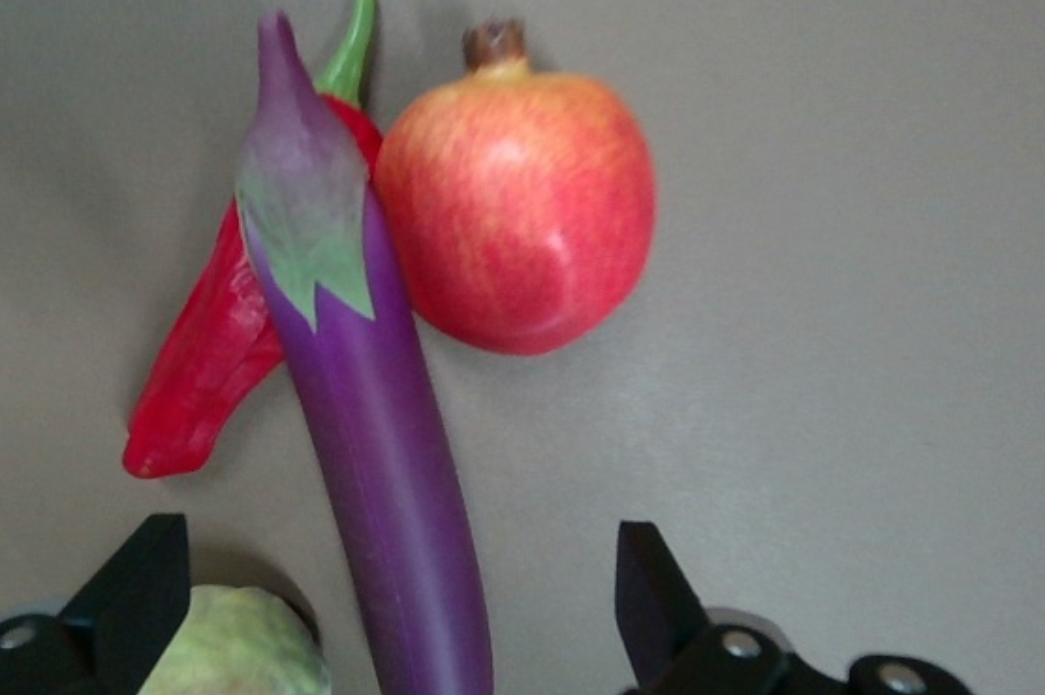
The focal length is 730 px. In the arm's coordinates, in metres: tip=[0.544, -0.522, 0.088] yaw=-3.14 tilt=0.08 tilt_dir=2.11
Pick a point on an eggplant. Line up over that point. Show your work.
Eggplant: at (376, 451)
Where the gripper would land: (406, 504)
Gap right in the picture ≈ -0.007 m
Gap up in the picture ≈ 0.016 m
Picture right, in the arm's axes = (cos(yaw), sin(yaw)) = (cos(-3.14), sin(-3.14)) = (-1.000, -0.002)
Picture up, in the arm's axes = (-sin(yaw), cos(yaw)) = (0.002, -1.000)
Move = gap right × picture right + gap up × picture up = -0.007 × (-1.000, -0.002) + 0.016 × (0.002, -1.000) = (0.007, -0.016) m
Goal = tip + move = (0.544, -0.522) + (0.007, -0.016) = (0.551, -0.538) m
Distance to move = √(0.007² + (-0.016)²) = 0.017 m
Lined up before the move (within 0.02 m)? 0.017 < 0.02, so yes
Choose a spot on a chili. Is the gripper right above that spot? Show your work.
Chili: at (211, 367)
Where the gripper would land: (406, 504)
Gap right in the picture ≈ -0.056 m
Gap up in the picture ≈ 0.032 m
Picture right, in the arm's axes = (cos(yaw), sin(yaw)) = (cos(-3.14), sin(-3.14)) = (-1.000, -0.002)
Picture up, in the arm's axes = (-sin(yaw), cos(yaw)) = (0.002, -1.000)
Move = gap right × picture right + gap up × picture up = -0.056 × (-1.000, -0.002) + 0.032 × (0.002, -1.000) = (0.056, -0.032) m
Goal = tip + move = (0.544, -0.522) + (0.056, -0.032) = (0.600, -0.554) m
Distance to move = √(0.056² + (-0.032)²) = 0.064 m
Lined up (within 0.02 m)? 0.064 ≥ 0.02, so no
